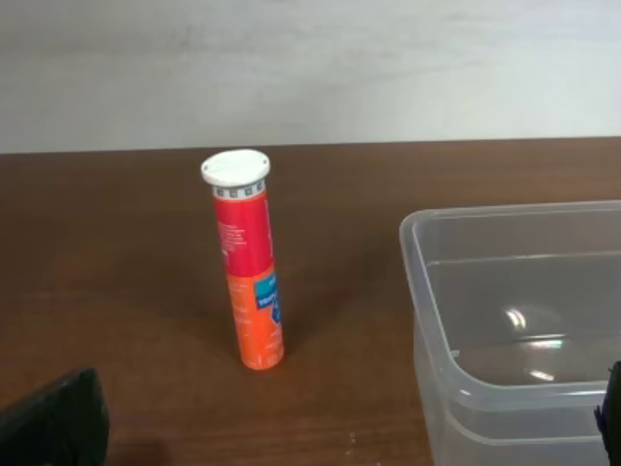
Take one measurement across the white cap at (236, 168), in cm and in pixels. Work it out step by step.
Actual span ≈ 3.4 cm
Endpoints: (201, 168), (268, 168)
Span in pixels = 268 − 201 = 67 px
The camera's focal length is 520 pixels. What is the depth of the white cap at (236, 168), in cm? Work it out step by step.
Distance = focal length × actual span ÷ span in pixels = 520 × 3.4 ÷ 67 = 26.4 cm
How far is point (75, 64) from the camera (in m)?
0.571
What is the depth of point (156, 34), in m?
0.561
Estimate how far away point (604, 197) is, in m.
0.515
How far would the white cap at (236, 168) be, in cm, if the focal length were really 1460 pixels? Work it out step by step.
Distance = focal length × actual span ÷ span in pixels = 1460 × 3.4 ÷ 67 = 74.1 cm
